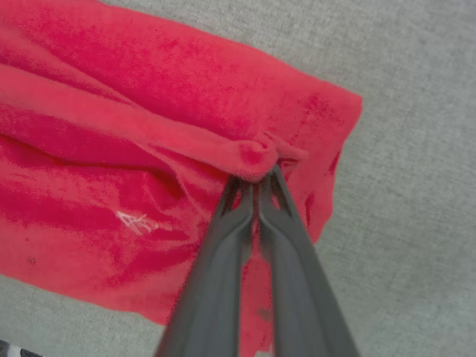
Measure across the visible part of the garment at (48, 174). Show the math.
Actual size ≈ 13.1 cm
Edge pixels: (10, 276), (112, 6)
Apparent size = √((112 - 10)² + (276 - 6)²) = 289 px
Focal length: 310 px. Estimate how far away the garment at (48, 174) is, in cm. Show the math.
Distance from the camera = focal length × actual size / apparent size = 310 × 13.1 / 289 = 14.1 cm
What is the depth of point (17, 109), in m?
0.130
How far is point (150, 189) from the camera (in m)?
0.133
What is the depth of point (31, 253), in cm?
13.9
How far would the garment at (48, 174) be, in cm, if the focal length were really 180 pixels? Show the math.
Distance from the camera = focal length × actual size / apparent size = 180 × 13.1 / 289 = 8.2 cm
